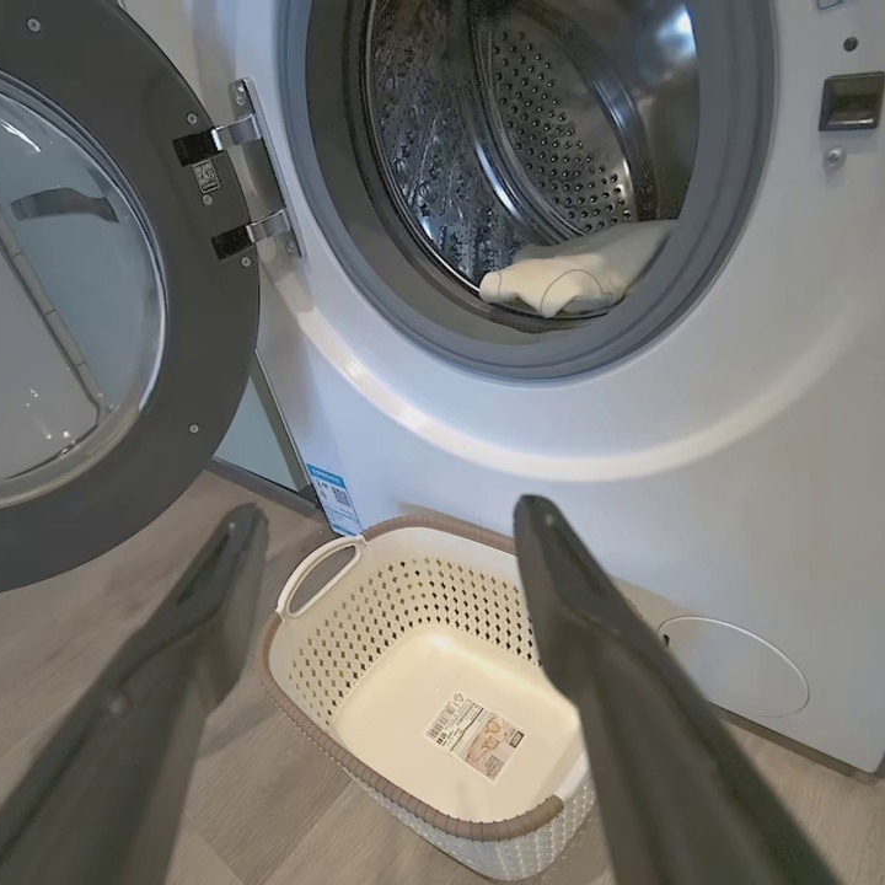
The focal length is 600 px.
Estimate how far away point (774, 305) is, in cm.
28.8
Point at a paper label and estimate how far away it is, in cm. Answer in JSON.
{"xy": [473, 733], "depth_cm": 52.7}
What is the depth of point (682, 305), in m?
0.322
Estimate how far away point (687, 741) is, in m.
0.061
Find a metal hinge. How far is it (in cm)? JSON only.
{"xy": [239, 137], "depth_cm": 43.6}
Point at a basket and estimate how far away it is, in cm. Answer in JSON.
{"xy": [402, 674], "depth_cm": 59.4}
